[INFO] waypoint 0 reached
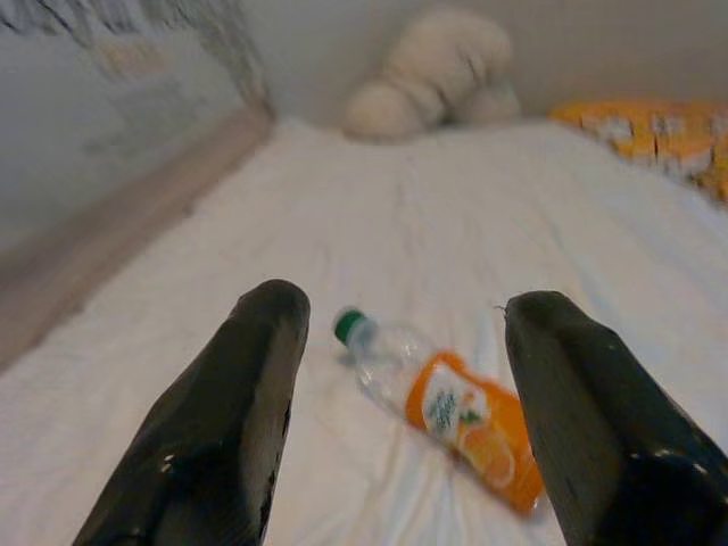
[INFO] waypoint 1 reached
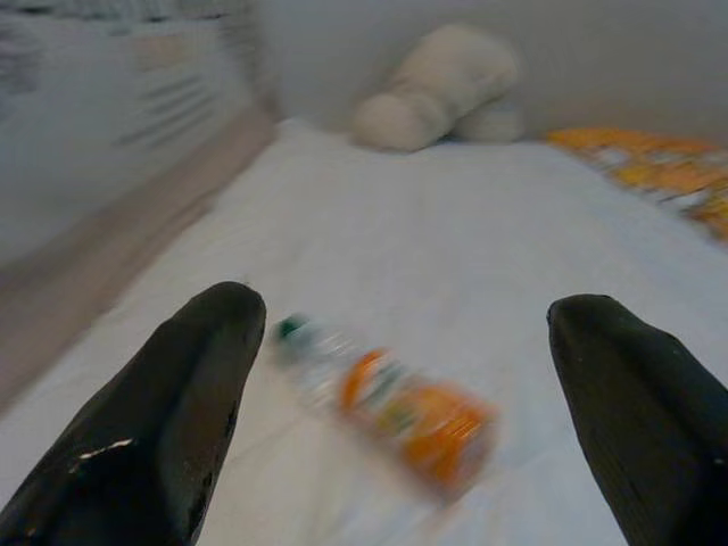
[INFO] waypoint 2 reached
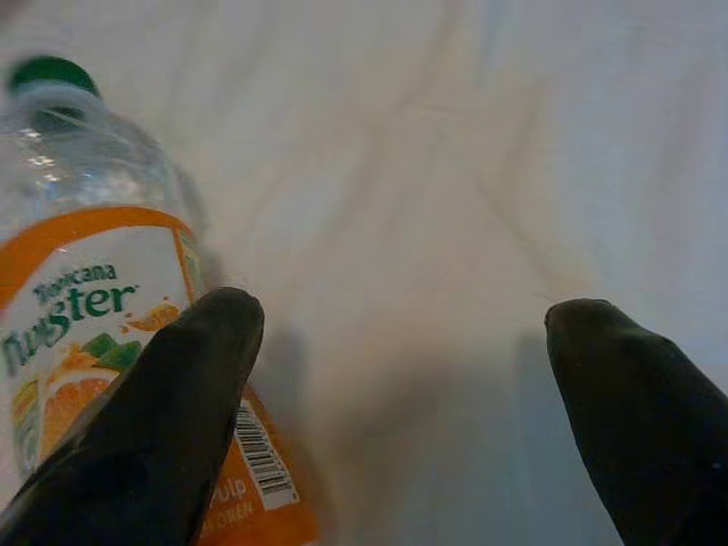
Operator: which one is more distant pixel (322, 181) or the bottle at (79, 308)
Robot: Pixel (322, 181).
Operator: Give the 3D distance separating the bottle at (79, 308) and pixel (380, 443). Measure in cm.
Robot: 8.8 cm.
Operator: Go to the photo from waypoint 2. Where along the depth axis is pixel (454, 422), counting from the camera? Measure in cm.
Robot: 13.0 cm.
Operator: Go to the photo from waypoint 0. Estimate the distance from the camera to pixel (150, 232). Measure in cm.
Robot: 61.7 cm.
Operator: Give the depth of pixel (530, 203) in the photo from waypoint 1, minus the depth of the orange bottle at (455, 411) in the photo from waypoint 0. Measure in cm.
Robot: 51.3 cm.
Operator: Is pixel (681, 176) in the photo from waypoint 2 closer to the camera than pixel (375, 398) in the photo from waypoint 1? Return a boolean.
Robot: True
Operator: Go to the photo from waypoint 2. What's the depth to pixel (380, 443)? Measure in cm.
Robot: 13.2 cm.
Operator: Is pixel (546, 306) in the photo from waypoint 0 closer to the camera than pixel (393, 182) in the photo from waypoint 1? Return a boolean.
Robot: True
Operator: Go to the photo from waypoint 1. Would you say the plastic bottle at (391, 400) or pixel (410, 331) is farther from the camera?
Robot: Pixel (410, 331).
